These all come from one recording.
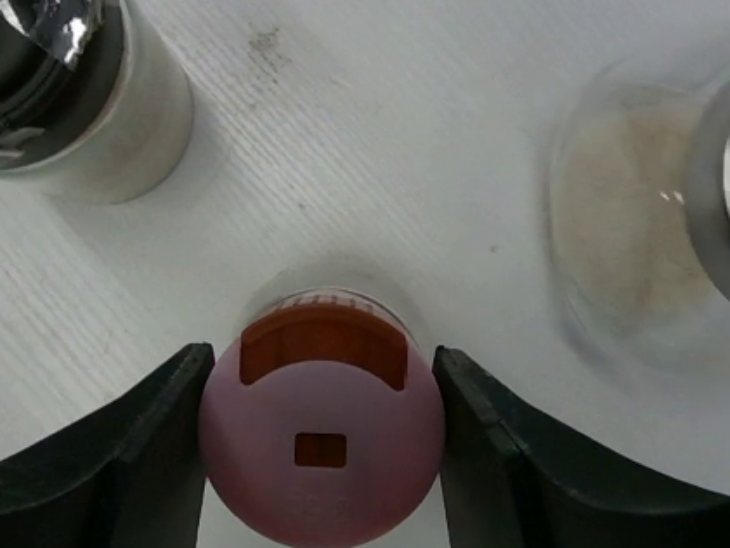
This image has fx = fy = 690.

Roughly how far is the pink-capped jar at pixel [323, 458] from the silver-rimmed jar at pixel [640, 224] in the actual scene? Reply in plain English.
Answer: Straight line: 17.6 cm.
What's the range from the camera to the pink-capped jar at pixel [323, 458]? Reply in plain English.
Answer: 12.1 cm or so.
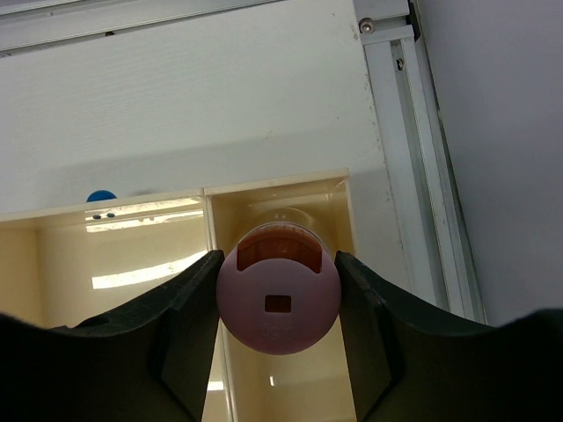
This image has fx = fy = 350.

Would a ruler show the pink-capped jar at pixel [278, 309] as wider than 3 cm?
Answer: Yes.
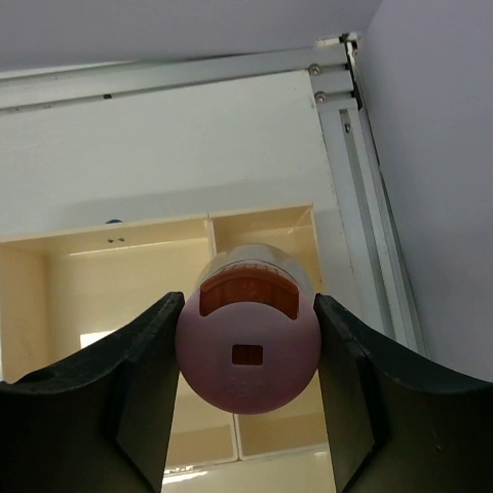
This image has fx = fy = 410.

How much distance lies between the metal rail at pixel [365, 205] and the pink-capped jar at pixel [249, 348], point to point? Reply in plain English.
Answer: I'd say 29.6 cm.
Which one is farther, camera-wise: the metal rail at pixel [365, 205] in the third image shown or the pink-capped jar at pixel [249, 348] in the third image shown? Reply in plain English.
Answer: The metal rail sits farther back.
